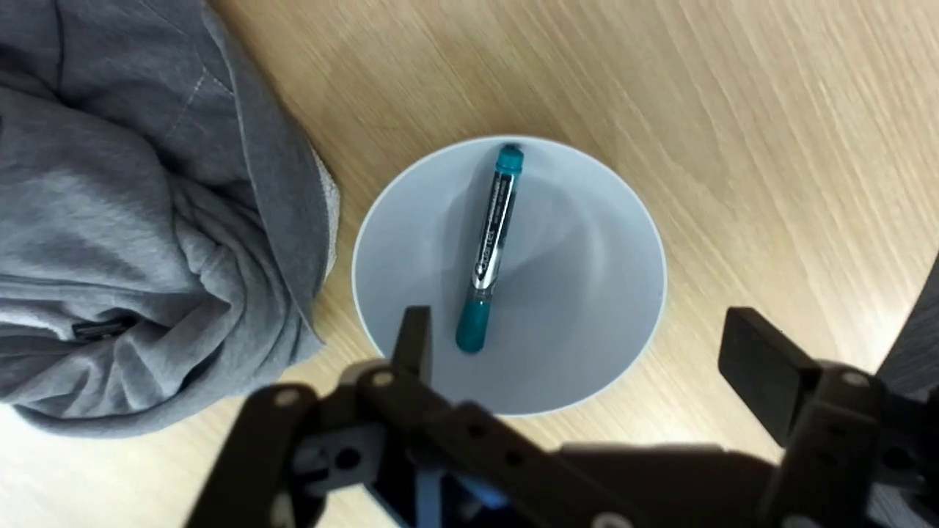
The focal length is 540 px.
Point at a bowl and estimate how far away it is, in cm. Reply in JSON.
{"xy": [609, 294], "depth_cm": 33.7}
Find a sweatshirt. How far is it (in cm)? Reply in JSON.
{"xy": [184, 219], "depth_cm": 29.7}
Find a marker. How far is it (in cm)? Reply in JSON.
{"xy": [494, 243], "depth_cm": 32.4}
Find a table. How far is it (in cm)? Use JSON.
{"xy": [770, 147], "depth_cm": 31.5}
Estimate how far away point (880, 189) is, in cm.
32.0
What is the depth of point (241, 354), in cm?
30.7
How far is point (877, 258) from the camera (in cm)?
33.8
